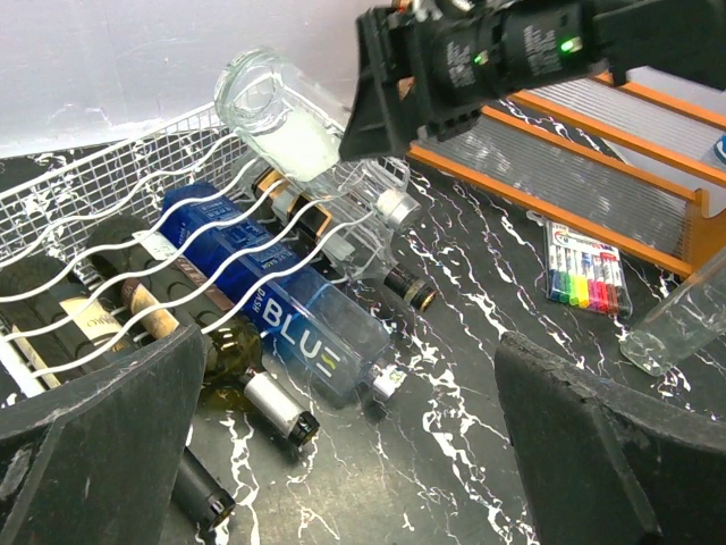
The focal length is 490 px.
Check whether the point at x=698, y=304 lies at a greater depth than the point at x=505, y=325.
no
Check whether the point at x=187, y=346 lies at a greater depth than the point at x=126, y=259.
no
Check whether the point at x=322, y=143 lies at a greater depth than the point at x=453, y=271.
no
is the camera less than 100 centimetres away from the point at x=8, y=25
yes
what is distance between the point at x=505, y=325 and the point at x=453, y=271
Give it in centimetres. A rough figure will do. Write numbers in words.
nine centimetres
Determine the distance from the point at x=8, y=25 to the point at x=187, y=346. Give it in centimetres. A rough figure will do. Write numbers in words.
sixty-one centimetres
I'm wondering how far the point at x=322, y=143 is from the point at x=126, y=259. Give it in centimetres. A rough figure will do. Write numbers in words.
twenty-two centimetres
